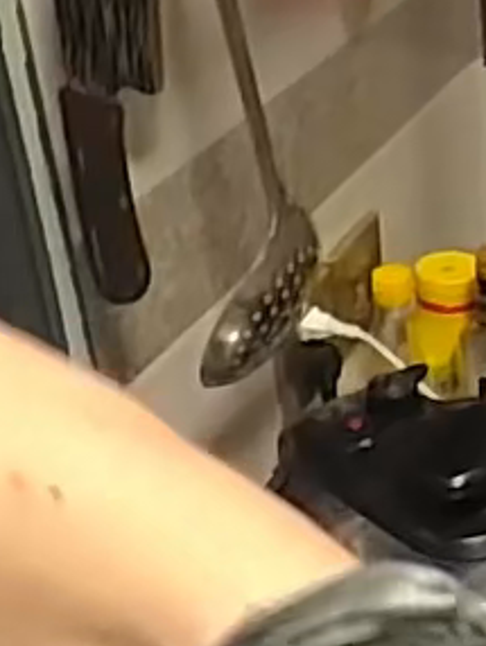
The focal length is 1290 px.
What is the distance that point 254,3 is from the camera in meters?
0.822

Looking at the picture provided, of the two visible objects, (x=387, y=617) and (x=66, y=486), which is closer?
(x=387, y=617)

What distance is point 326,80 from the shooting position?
0.947 m

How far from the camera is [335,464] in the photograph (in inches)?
28.84

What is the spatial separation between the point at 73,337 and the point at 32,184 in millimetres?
93

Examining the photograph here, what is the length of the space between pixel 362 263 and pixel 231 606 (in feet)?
2.602

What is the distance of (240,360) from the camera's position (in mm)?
742

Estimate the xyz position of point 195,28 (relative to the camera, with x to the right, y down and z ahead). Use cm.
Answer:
(-2.7, -17.0, 74.8)

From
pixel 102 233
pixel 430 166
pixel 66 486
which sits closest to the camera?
pixel 66 486

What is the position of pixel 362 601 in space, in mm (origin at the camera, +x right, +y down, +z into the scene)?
(22, 52, 240)

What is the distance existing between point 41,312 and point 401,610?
46.6cm

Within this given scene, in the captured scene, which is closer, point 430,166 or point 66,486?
point 66,486

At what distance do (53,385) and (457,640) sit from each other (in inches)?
4.02

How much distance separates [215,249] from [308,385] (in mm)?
194

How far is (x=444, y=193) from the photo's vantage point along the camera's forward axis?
3.955ft

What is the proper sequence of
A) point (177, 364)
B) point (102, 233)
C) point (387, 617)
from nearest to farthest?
point (387, 617) < point (102, 233) < point (177, 364)

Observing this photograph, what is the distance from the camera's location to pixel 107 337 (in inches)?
28.72

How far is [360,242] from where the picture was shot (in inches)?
40.49

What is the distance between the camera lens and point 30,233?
662 mm

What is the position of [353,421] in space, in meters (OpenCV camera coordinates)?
(0.064, 0.057, 0.741)

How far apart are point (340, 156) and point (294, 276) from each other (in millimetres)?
285

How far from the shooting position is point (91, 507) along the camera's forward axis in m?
0.261
